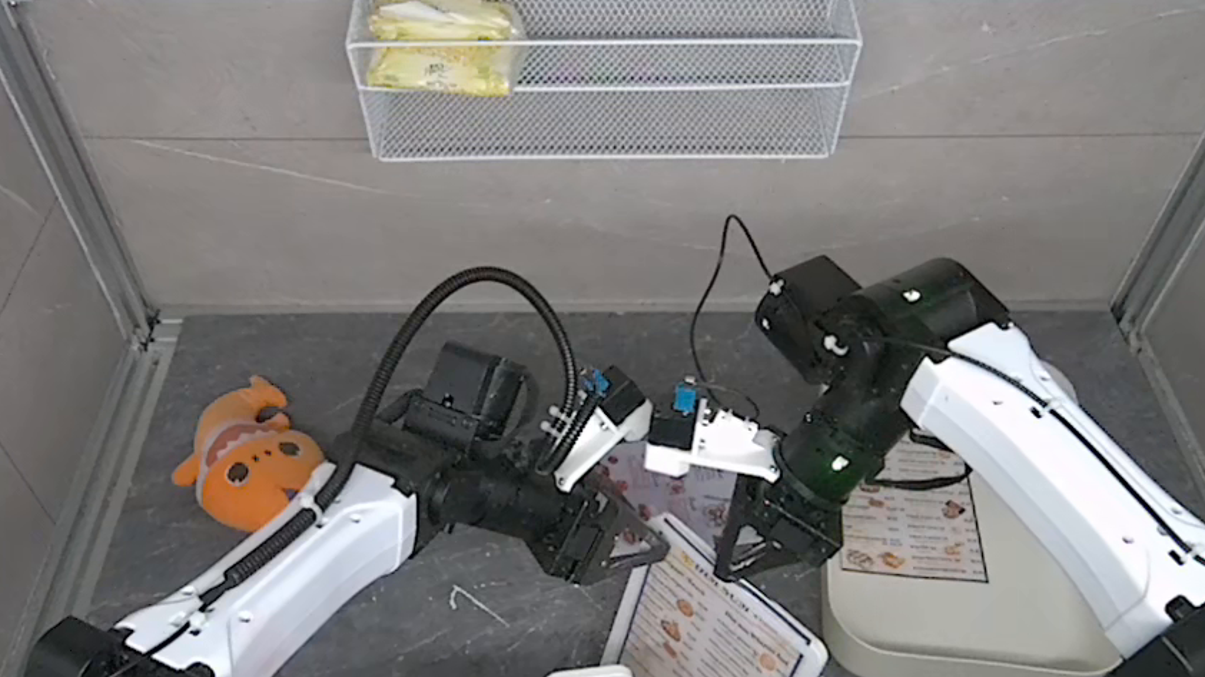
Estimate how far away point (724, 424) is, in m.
0.704
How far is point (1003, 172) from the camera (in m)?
1.121
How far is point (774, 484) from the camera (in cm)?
69.5
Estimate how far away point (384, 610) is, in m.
0.992
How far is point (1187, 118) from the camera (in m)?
1.068
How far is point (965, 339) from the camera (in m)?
0.573
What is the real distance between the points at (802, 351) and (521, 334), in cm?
56.5
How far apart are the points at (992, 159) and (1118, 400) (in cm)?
30.5
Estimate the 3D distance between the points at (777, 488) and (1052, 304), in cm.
74.6
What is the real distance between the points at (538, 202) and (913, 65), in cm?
41.0
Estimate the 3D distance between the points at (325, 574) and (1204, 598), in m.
0.432
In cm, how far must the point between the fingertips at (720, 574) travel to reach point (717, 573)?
1.0
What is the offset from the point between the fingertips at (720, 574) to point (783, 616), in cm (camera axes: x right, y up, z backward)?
4.2, -2.6, 1.9
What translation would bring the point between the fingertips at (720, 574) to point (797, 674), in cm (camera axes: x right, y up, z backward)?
5.3, -6.9, 1.5
